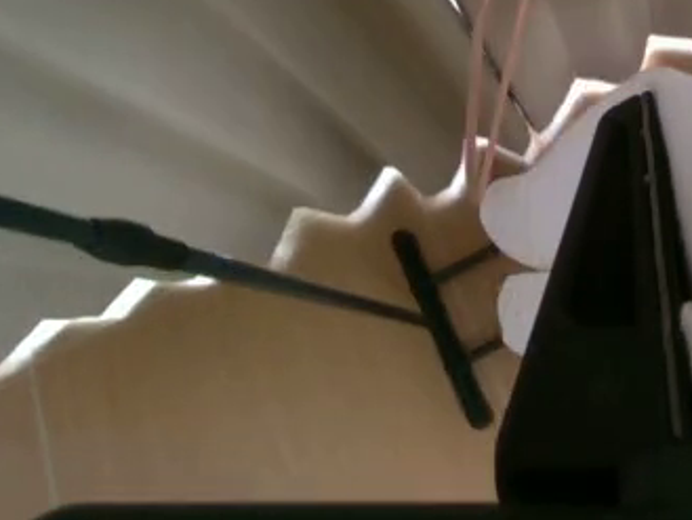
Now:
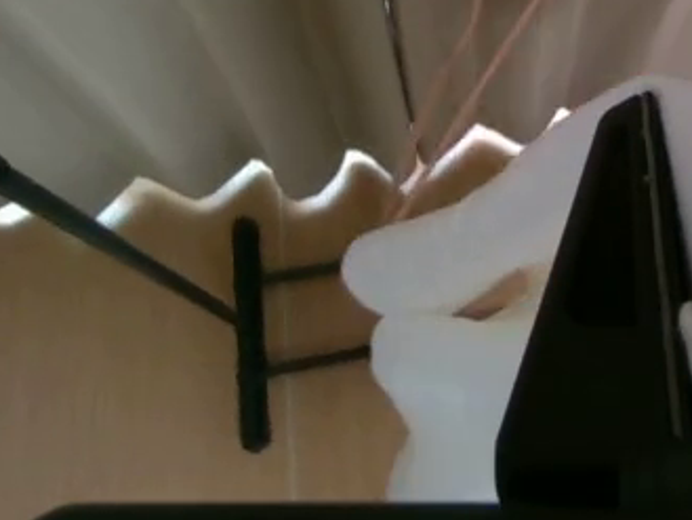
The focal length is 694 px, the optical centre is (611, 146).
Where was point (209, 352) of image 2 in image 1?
[413, 354]
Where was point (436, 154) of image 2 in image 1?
[546, 119]
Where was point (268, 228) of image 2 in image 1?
[420, 230]
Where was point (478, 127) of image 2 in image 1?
[578, 81]
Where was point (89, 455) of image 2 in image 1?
[347, 463]
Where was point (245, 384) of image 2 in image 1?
[453, 373]
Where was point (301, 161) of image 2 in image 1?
[424, 159]
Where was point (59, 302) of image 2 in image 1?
[276, 345]
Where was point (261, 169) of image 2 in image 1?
[394, 174]
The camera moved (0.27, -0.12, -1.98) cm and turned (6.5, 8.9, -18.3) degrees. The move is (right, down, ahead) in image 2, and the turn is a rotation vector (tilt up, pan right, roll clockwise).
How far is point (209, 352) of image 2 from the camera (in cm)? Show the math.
In image 1: (413, 354)
Lens distortion: small
Without the rotation = (413, 354) rotated by (-6.5, -8.9, 18.3) degrees = (205, 359)
Shift in y = 359 - 352 = 7 px, too small to triangulate
Depth: about 120.1 cm
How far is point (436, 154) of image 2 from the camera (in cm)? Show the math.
In image 1: (546, 119)
Lens distortion: small
Without the rotation = (546, 119) rotated by (-6.5, -8.9, 18.3) degrees = (436, 160)
Shift in y = 160 - 154 = 6 px, too small to triangulate
Depth: about 133.4 cm
